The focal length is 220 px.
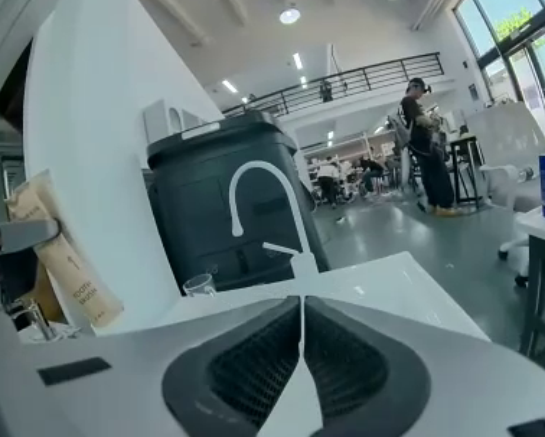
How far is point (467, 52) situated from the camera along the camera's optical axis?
3025 mm

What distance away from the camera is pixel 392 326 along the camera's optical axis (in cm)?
7.1

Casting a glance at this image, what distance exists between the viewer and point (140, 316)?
1.895 feet

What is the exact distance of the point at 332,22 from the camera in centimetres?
414.2

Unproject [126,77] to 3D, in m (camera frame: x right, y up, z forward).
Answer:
(-0.555, 0.493, 0.636)

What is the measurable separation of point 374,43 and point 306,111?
2698 millimetres

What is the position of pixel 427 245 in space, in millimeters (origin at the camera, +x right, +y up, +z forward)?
(1274, -260, 1549)

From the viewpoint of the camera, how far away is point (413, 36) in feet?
12.833

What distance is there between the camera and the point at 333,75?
4.901m

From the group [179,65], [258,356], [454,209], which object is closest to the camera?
[258,356]

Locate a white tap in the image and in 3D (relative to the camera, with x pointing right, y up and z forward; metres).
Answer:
[304, 264], at (0.071, -0.105, 0.484)

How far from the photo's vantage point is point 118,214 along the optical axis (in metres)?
0.586

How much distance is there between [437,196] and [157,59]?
3.601 meters

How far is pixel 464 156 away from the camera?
6.207 feet

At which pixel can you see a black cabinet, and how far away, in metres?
(215, 182), 0.729 metres

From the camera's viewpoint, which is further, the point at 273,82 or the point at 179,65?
the point at 273,82

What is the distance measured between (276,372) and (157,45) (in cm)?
335.4

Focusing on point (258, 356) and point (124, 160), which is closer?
point (258, 356)

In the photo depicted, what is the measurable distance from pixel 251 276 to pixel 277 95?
18.962ft
